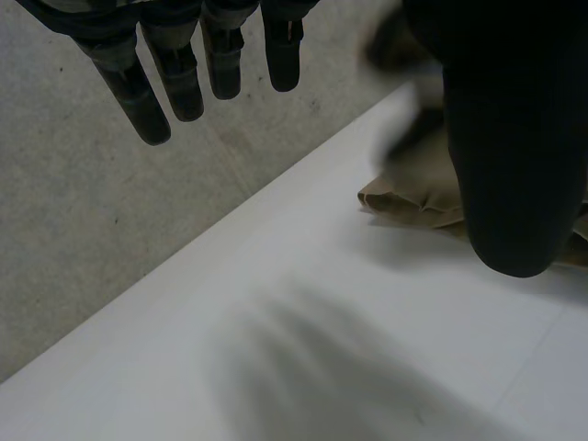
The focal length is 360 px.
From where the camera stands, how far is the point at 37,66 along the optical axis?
0.498 metres

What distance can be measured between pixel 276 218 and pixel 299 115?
0.882 ft

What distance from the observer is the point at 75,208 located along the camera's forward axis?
0.539 metres

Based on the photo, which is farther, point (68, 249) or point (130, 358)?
point (68, 249)

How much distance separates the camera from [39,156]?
1.674 feet

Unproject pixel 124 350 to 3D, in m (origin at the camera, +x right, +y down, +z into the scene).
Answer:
(-0.207, 0.154, 0.434)

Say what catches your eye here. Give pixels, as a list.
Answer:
- shorts (414, 187)

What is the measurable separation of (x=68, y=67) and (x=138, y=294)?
347mm

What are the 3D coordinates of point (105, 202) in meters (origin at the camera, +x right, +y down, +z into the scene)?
(-0.295, -0.033, 0.558)

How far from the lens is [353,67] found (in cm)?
75.2

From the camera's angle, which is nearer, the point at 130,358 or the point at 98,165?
the point at 130,358

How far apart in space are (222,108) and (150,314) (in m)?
0.362

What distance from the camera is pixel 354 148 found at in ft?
1.998

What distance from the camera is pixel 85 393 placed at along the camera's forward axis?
1.286ft

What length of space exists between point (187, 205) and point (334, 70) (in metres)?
0.401

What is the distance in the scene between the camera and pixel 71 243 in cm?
54.2

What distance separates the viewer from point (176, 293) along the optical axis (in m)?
0.497

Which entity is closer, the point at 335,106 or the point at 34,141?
the point at 34,141
